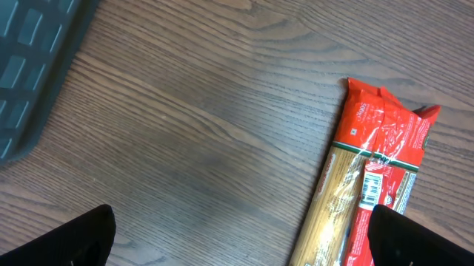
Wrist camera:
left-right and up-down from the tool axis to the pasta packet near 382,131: right 130 millimeters / down 21 millimeters
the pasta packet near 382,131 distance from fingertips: 181 millimeters
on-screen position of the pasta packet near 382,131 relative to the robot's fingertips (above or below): above
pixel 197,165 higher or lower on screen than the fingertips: higher
